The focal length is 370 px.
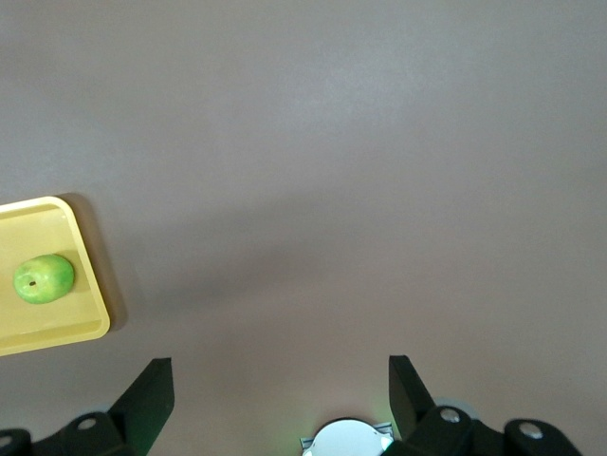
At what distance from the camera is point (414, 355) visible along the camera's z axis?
0.695 meters

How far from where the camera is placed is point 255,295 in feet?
2.195

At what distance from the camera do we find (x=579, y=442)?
0.737 metres

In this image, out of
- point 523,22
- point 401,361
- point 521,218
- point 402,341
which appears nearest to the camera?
point 401,361

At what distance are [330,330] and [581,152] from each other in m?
0.524

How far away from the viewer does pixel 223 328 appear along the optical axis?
68.5 cm

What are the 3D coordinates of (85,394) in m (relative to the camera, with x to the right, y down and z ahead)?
(-0.436, 0.328, 0.721)

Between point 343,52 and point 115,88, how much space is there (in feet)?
1.213

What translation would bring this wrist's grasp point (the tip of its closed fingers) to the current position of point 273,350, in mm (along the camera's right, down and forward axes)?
(-50, 168, 531)

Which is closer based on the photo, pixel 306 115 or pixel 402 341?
pixel 306 115

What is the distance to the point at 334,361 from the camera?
0.699 meters

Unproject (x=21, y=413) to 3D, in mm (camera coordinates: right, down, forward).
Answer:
(-570, 369, 731)

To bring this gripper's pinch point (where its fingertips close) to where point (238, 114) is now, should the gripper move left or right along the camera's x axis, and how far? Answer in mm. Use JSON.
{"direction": "left", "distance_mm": 98}

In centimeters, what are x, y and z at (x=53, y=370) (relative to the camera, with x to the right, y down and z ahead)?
(-49.2, 27.6, 70.9)

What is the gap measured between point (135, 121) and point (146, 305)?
0.327m

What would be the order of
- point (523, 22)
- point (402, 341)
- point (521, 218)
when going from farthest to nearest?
point (402, 341) > point (521, 218) > point (523, 22)

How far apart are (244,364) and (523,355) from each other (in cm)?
53.2

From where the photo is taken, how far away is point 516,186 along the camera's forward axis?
2.022 ft

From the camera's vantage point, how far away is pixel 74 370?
2.326 ft

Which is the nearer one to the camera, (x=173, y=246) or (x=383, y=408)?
(x=173, y=246)

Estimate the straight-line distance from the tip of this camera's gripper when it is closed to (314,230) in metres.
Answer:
0.479

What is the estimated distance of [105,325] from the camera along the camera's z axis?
0.654m

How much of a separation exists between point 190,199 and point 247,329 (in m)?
0.259

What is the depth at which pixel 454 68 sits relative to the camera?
22.58 inches

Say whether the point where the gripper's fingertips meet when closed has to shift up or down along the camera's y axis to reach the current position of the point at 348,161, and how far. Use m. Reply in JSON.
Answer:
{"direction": "up", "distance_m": 0.172}

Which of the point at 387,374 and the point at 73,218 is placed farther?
the point at 387,374

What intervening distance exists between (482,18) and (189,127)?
48.8 centimetres
